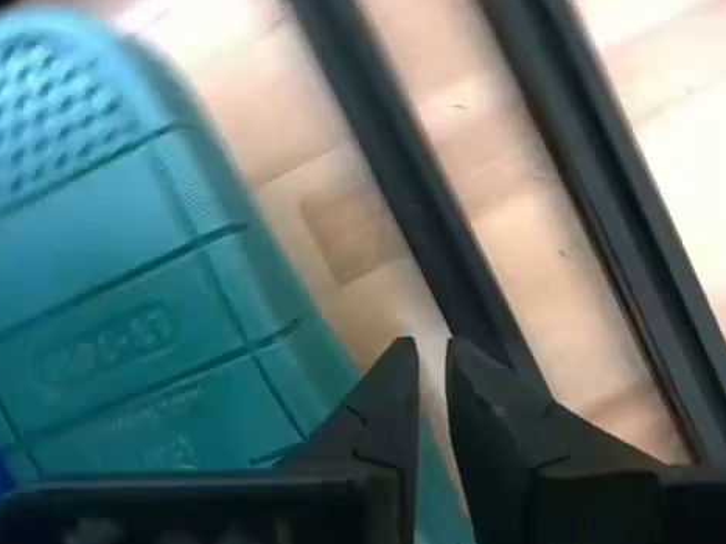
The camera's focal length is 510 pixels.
Depth estimate for point 100,90, please. Roughly is fine.
Answer:
5 in
Check the photo: how much farther is point 215,86 than point 145,386? Roughly is fine.
Answer:
2 in
depth of point 198,167
Roughly is fine.
Answer:
5 in
Tell me which of point 353,334 and point 235,191 is more distant from the lens.
Answer:
Point 353,334
From where this photo was taken, how far away is point 641,375? Roughly is fine.
Answer:
7 in
If you stretched a string from point 198,167 straight to point 353,334, how long would it be? Roughly is fine.
Answer:
3 in
